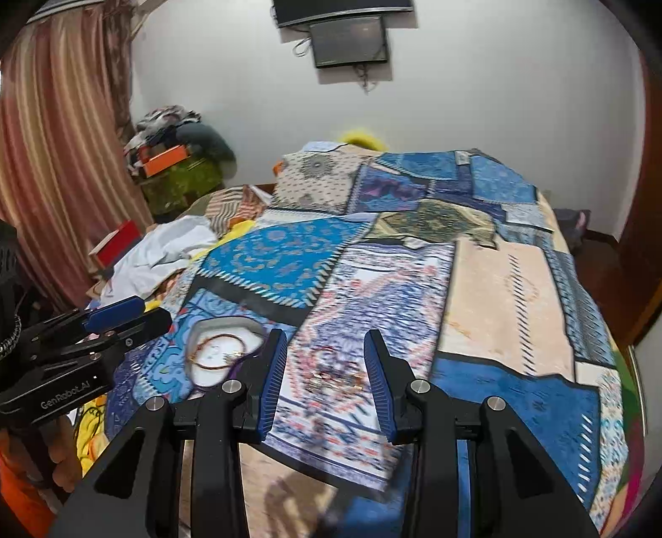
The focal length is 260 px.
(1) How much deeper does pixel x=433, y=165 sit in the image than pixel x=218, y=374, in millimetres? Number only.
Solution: 501
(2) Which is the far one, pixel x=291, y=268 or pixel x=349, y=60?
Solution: pixel x=349, y=60
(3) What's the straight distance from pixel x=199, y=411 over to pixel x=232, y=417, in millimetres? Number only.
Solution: 11
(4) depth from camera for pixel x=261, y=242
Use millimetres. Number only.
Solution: 425
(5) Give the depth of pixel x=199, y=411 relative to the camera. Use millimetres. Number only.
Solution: 62
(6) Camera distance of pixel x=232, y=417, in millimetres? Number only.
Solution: 64
